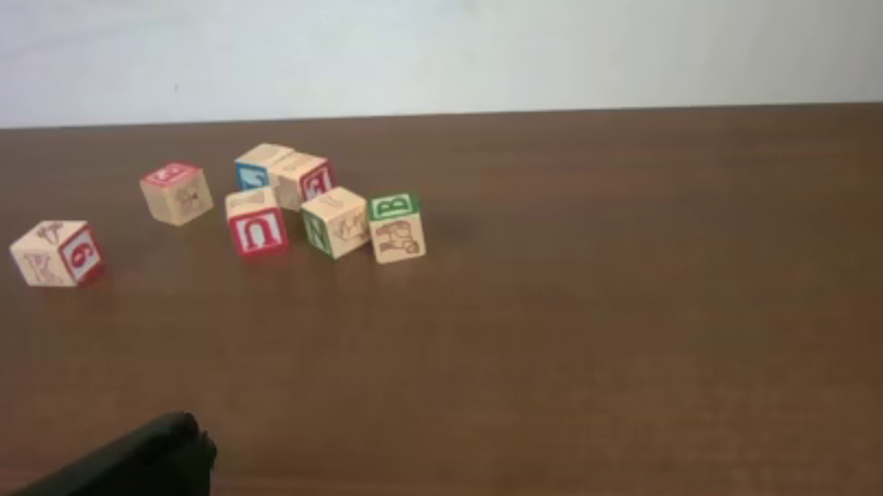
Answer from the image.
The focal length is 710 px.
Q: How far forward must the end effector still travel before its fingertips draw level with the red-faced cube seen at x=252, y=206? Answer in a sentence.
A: Ignoring sideways offset, the red-faced cube seen at x=252, y=206 is ahead of the fingertips along the approach axis by 0.324m.
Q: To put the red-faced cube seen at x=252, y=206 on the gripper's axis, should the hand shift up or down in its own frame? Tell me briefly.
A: Move the gripper down.
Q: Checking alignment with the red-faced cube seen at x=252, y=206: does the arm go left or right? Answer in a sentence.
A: Relative to the end effector, the red-faced cube seen at x=252, y=206 falls on the left.
